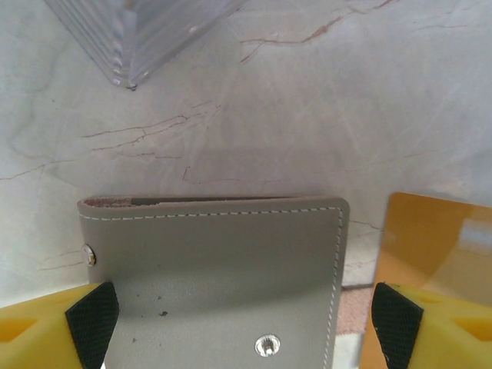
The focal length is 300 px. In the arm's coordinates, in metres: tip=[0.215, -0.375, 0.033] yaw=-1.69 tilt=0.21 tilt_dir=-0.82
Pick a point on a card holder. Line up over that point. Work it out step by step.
Card holder: at (215, 277)
Spot straight below the gripper: (242, 291)
Error right in the picture ≈ -0.008 m
Error up in the picture ≈ 0.006 m
Picture right, in the arm's axes = (cos(yaw), sin(yaw)) = (cos(-1.69), sin(-1.69)) = (-0.119, -0.993)
Picture up, in the arm's axes = (-sin(yaw), cos(yaw)) = (0.993, -0.119)
Move = error right × picture right + error up × picture up = -0.008 × (-0.119, -0.993) + 0.006 × (0.993, -0.119) = (0.007, 0.007) m
New position = tip + move = (0.215, -0.375) + (0.007, 0.007) = (0.222, -0.368) m
Distance to move = √(0.007² + 0.007²) = 0.010 m
Lined up before moving (within 0.02 m)? 0.010 < 0.02, so yes
